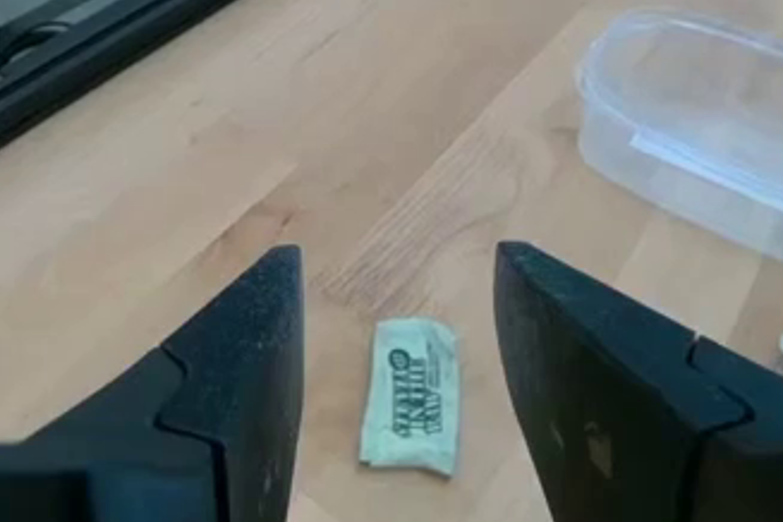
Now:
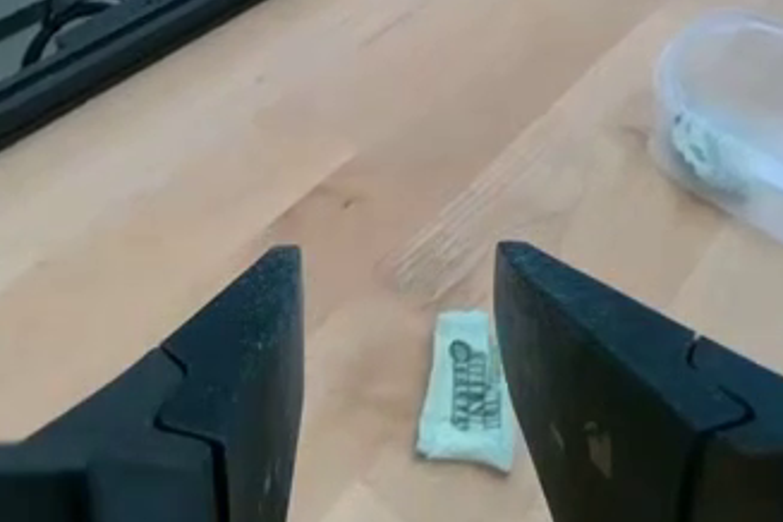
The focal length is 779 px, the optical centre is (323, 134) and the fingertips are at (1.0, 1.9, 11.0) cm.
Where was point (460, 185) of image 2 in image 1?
[397, 194]
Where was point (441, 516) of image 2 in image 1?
[384, 521]
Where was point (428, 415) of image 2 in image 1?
[369, 423]
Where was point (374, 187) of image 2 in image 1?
[313, 203]
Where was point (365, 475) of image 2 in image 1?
[308, 484]
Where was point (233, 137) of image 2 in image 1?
[173, 160]
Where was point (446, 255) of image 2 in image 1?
[385, 264]
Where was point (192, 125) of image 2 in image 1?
[133, 150]
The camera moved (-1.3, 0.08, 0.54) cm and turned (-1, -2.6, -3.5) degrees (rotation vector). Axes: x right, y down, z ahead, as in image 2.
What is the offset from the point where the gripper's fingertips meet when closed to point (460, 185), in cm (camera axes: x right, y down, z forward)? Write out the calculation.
Same point in image 1: (397, 194)
Lens distortion: small
With the camera's turn undone = (397, 194) rotated by (1, 2.6, 3.5) degrees = (429, 186)
Parallax in x = 429 − 460 = -31 px
Pixels from centre = 429 − 323 = 106 px
Depth = (focal length × move right − pixels from centre × move ahead) / parallax = (779 × (-1.3) − 106 × 0.54) / (-31) = (-1012.7 − 57.24) / (-31) = -1069.94 / (-31) = 34.5 cm
Right of the camera = (x − centre x) × depth / focal length = (460 − 323) × 34.5 / 779 = 6.1 cm
Down from the camera = (y − centre y) × depth / focal length = (185 − 134) × 34.5 / 779 = 2.3 cm
Offset = (right, down, depth) − fingertips = (6.1, 2.3, 34.5) − (1.0, 1.9, 11.0) = (5.1, 0.4, 23.5) cm
Between the fingers? no
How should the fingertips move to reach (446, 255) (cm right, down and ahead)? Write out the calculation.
Same point in image 1: (385, 264)
Lens distortion: small
With the camera's turn undone = (385, 264) rotated by (1, 2.6, 3.5) degrees = (413, 255)
Parallax in x = 413 − 446 = -33 px
Pixels from centre = 413 − 323 = 90 px
Depth = (focal length × move right − pixels from centre × move ahead) / parallax = (779 × (-1.3) − 90 × 0.54) / (-33) = (-1012.7 − 48.6) / (-33) = -1061.3 / (-33) = 32.2 cm
Right of the camera = (x − centre x) × depth / focal length = (446 − 323) × 32.2 / 779 = 5.1 cm
Down from the camera = (y − centre y) × depth / focal length = (255 − 134) × 32.2 / 779 = 5.0 cm
Offset = (right, down, depth) − fingertips = (5.1, 5.0, 32.2) − (1.0, 1.9, 11.0) = (4.1, 3.1, 21.2) cm
Between the fingers? no
